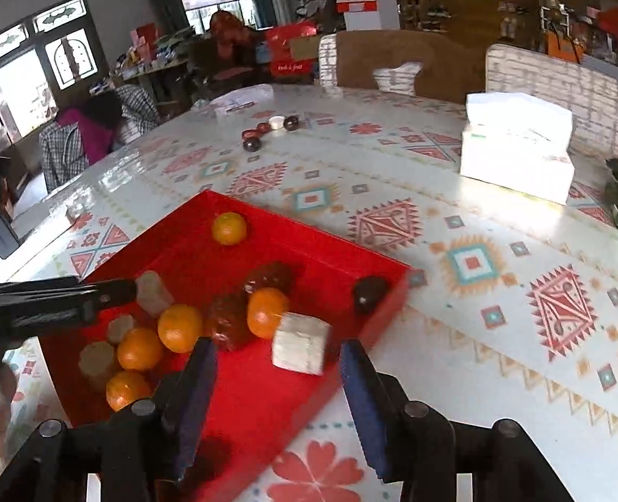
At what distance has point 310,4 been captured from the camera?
91.55 inches

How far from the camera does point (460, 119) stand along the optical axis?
497 mm

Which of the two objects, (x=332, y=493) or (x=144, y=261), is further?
(x=144, y=261)

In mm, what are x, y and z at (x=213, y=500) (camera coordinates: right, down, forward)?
(-44, 125, 122)

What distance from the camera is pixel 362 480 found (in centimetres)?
14.7

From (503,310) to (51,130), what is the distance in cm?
124.3

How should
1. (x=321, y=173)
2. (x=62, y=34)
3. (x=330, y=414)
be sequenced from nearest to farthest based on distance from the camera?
(x=330, y=414) → (x=321, y=173) → (x=62, y=34)

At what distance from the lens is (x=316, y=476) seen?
151 millimetres

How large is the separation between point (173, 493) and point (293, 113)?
63.0 cm

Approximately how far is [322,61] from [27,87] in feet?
15.98

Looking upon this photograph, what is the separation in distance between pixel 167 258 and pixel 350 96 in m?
0.55

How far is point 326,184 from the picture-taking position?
37.9cm

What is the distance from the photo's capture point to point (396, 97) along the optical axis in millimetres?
617

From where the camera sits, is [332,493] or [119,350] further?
[119,350]

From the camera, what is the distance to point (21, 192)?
10.164 feet

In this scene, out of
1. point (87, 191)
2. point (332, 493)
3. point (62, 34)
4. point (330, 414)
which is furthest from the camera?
point (62, 34)

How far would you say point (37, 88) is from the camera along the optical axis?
304.3cm

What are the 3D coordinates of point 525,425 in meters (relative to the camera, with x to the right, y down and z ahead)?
(0.139, 0.106, 0.148)

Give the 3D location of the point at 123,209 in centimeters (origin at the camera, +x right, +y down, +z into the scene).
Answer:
(-27.4, -6.4, 42.4)

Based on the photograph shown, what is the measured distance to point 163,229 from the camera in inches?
12.21

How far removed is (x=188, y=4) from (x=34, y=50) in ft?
8.97

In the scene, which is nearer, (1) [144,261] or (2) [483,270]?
(2) [483,270]

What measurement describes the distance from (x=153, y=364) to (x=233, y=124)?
53.5cm
